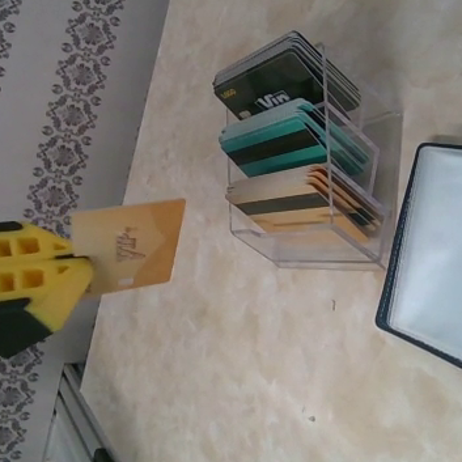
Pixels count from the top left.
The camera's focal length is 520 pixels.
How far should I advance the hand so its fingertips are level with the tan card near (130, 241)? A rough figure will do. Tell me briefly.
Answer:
Approx. 0.17m.
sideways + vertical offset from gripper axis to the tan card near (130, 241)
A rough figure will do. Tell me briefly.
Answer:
It's 0.06m left and 0.06m down in the gripper's frame.
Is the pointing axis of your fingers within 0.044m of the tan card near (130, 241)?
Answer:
No
